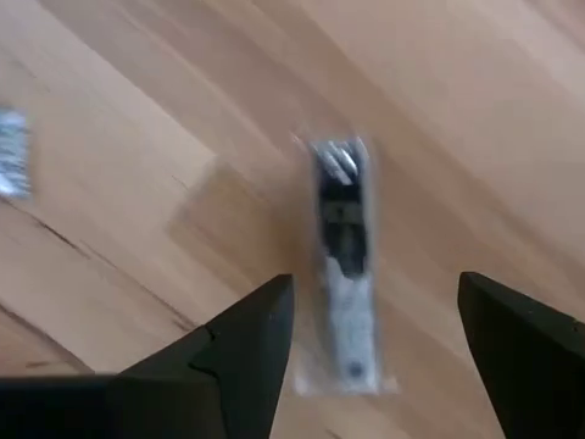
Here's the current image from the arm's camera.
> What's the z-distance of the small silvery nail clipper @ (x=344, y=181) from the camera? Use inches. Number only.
5
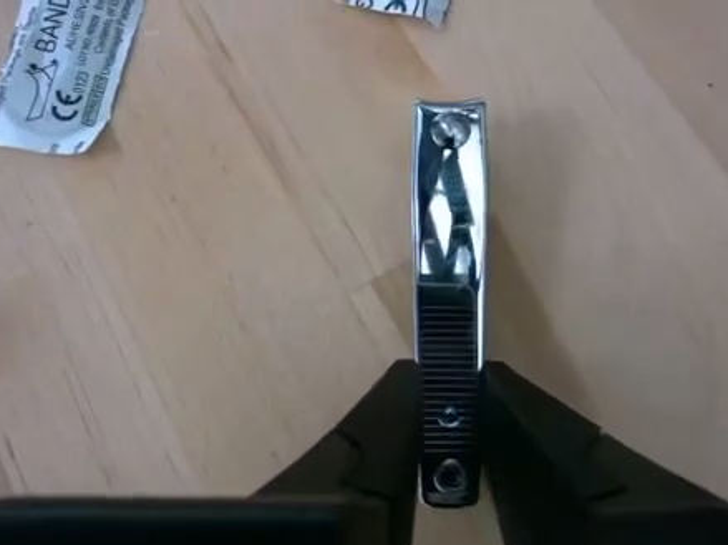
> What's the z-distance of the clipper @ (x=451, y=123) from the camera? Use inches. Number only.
4
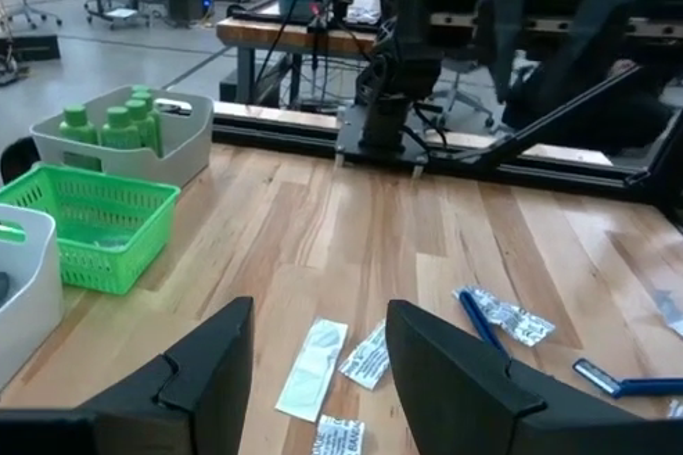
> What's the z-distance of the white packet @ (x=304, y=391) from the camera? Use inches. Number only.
12
